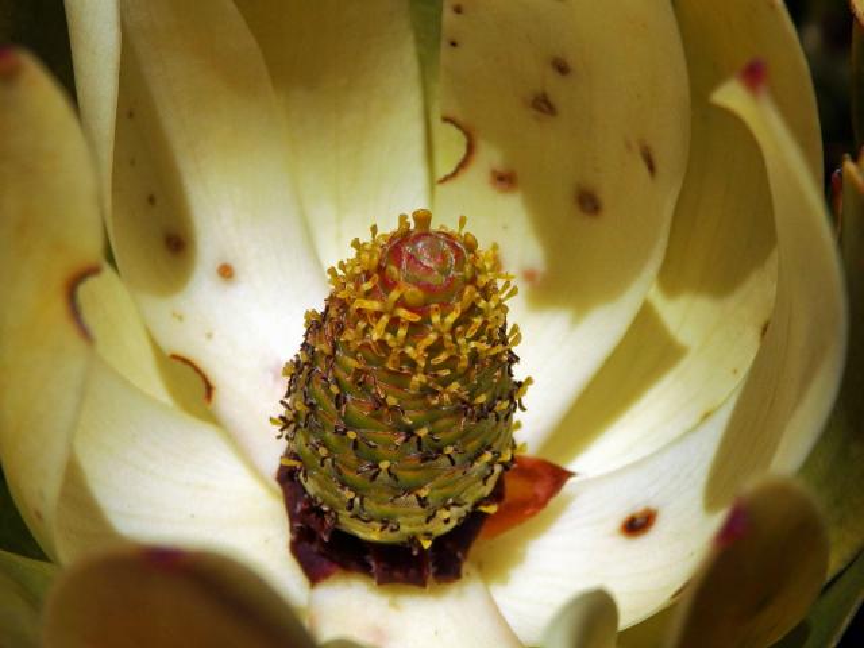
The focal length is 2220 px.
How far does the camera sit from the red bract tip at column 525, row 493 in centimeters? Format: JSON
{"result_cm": 26.8}

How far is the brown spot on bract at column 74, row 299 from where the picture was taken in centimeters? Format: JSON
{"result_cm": 21.4}

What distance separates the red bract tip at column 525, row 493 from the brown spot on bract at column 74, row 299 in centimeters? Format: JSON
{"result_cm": 7.4}

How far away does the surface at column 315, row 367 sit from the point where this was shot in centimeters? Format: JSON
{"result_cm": 26.4}

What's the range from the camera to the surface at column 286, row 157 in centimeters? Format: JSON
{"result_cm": 28.6}

